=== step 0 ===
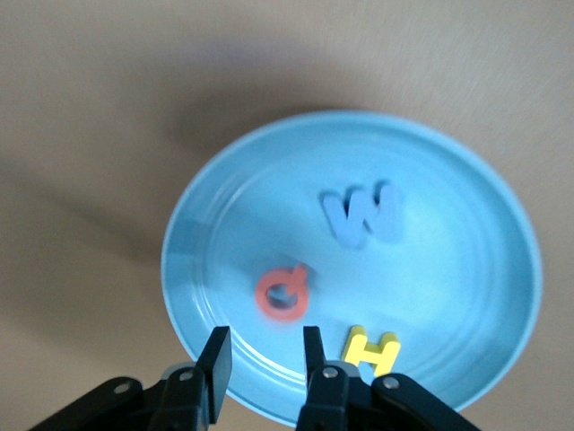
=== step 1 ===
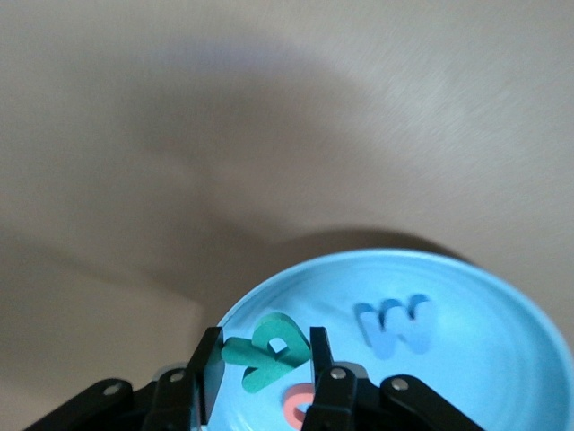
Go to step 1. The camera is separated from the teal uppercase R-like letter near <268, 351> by 14.8 cm.
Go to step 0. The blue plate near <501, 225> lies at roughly 16.4 cm from the camera.
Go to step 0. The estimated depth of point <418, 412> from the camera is 9.4 cm.
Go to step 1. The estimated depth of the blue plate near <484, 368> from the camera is 18.5 cm.
